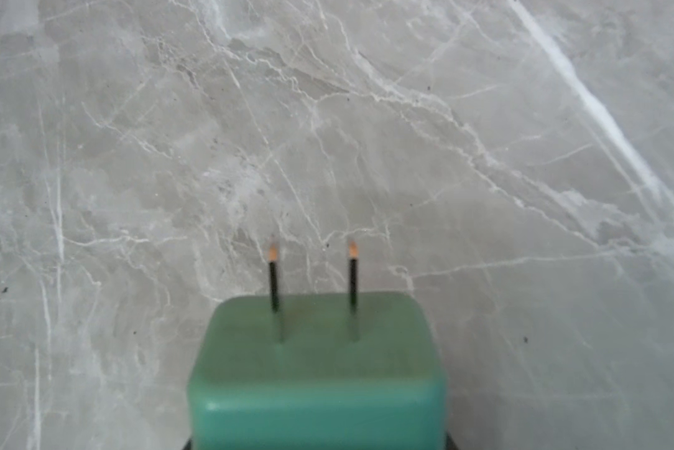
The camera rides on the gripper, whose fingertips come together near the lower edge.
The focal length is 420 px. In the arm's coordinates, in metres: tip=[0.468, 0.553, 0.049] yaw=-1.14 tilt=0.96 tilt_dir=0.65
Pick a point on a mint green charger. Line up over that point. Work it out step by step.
Mint green charger: pixel (316, 383)
Where the gripper would land: (323, 434)
Gap right in the picture ≈ 0.010 m
Gap up in the picture ≈ 0.007 m
Picture right, in the arm's axes = (cos(yaw), sin(yaw)) = (cos(-1.14), sin(-1.14)) = (0.418, -0.909)
Picture up, in the arm's axes = (-sin(yaw), cos(yaw)) = (0.909, 0.418)
Move = gap right × picture right + gap up × picture up = 0.010 × (0.418, -0.909) + 0.007 × (0.909, 0.418) = (0.011, -0.006) m
Target = tip + move = (0.468, 0.553) + (0.011, -0.006) = (0.479, 0.547) m
Length of the move = √(0.011² + (-0.006)²) = 0.013 m
Lined up before the move (within 0.02 m)? 0.013 < 0.02, so yes
